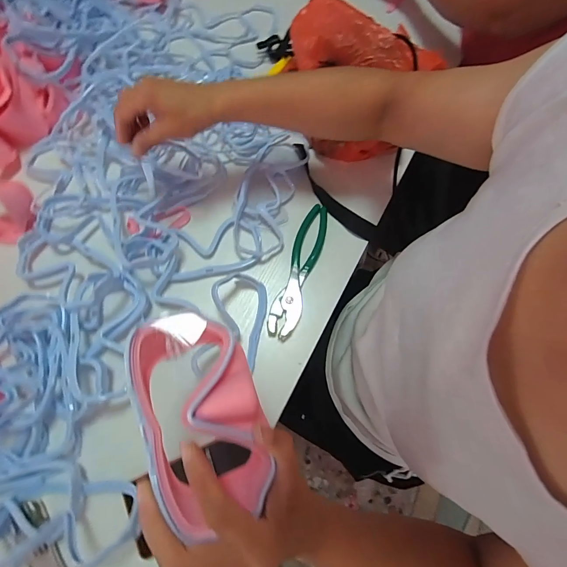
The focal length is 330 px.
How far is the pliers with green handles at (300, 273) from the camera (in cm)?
46.1
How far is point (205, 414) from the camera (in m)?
0.215
